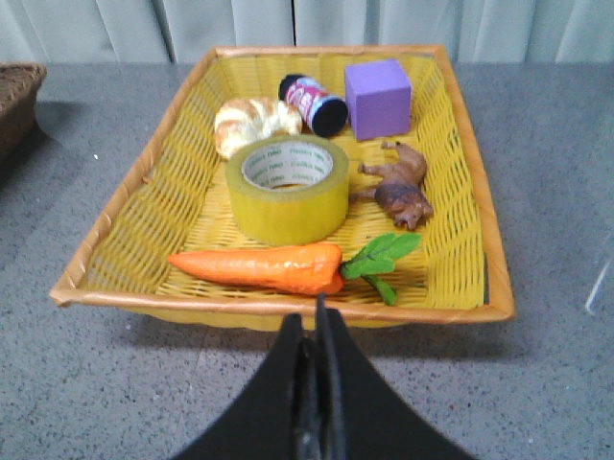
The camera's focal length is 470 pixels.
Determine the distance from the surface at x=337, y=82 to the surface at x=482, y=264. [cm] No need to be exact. approx 33 centimeters
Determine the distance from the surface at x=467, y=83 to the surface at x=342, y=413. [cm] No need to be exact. approx 64 centimeters
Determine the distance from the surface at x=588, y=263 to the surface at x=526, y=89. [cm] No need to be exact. approx 31 centimeters
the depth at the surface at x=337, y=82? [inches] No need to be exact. 23 inches or so.
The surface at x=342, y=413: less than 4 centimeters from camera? No.
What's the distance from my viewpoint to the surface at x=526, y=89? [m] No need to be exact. I'd say 0.62 meters.
